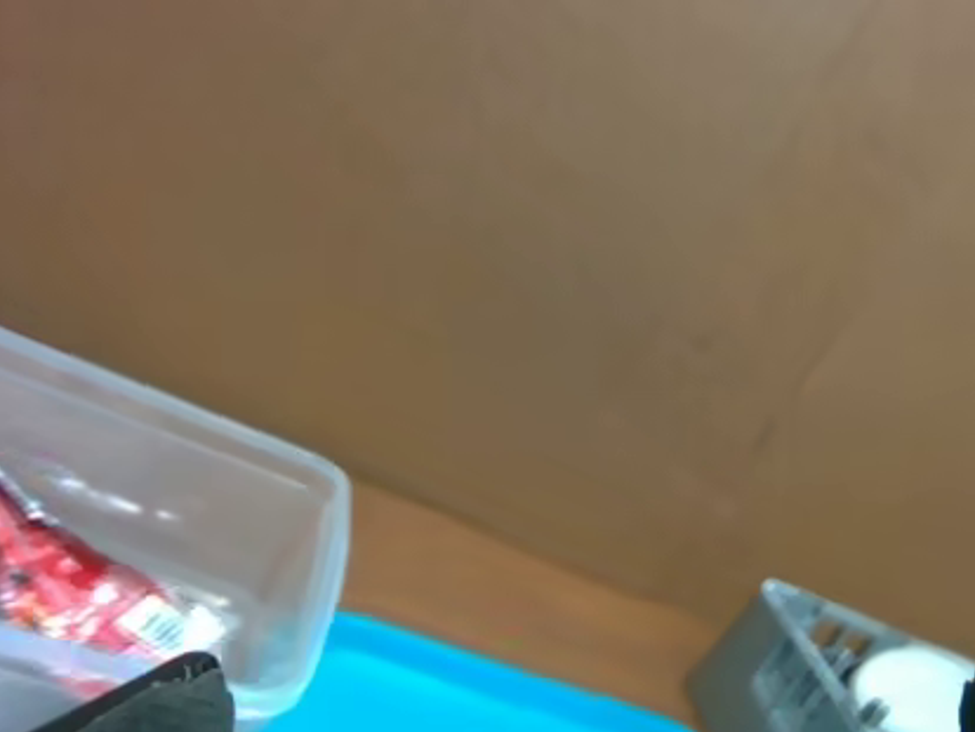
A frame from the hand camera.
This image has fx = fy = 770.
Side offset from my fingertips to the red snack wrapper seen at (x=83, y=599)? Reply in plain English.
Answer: To line the gripper up with the red snack wrapper seen at (x=83, y=599), it needs to move 22 centimetres left.
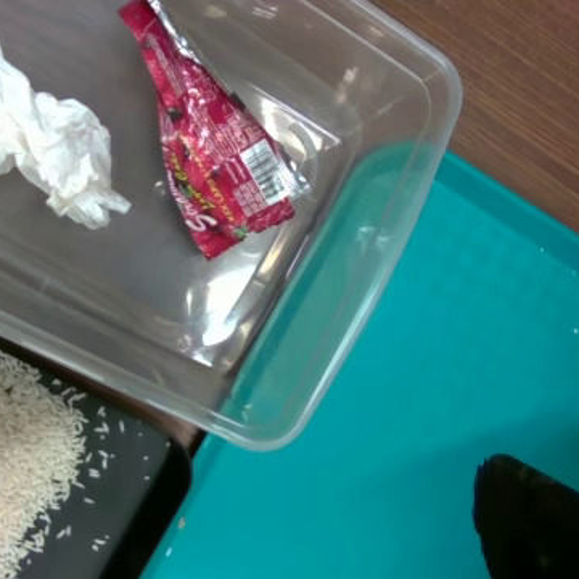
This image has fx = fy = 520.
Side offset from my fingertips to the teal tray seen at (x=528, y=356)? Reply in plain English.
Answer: To line the gripper up with the teal tray seen at (x=528, y=356), it needs to move 20 centimetres right.
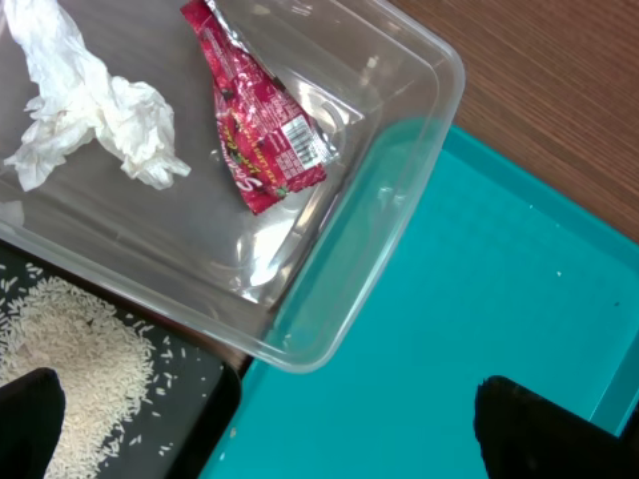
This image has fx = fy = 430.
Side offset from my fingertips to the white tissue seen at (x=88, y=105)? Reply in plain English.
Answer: To line the gripper up with the white tissue seen at (x=88, y=105), it needs to move 10 centimetres left.
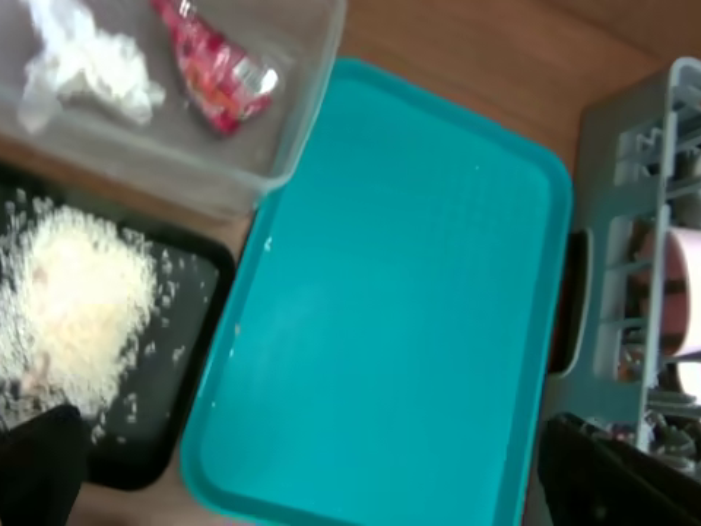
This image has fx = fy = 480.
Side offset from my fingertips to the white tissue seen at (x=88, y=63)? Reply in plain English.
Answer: To line the gripper up with the white tissue seen at (x=88, y=63), it needs to move 17 centimetres left.
